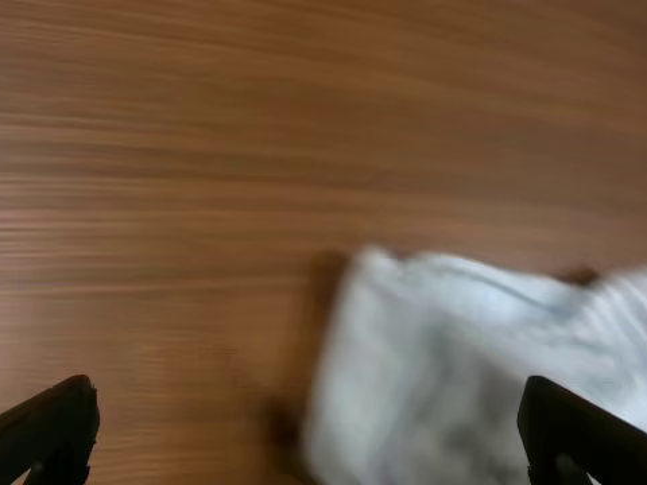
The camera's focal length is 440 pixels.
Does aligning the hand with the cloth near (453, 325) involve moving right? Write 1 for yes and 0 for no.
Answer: 1
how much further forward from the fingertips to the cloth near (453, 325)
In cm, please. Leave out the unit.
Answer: 9.9
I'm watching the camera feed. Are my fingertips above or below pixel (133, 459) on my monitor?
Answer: above
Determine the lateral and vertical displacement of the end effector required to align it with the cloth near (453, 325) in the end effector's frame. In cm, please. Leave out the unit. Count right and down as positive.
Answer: 6.8, 5.4
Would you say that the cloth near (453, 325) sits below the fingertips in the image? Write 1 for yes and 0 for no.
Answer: 0
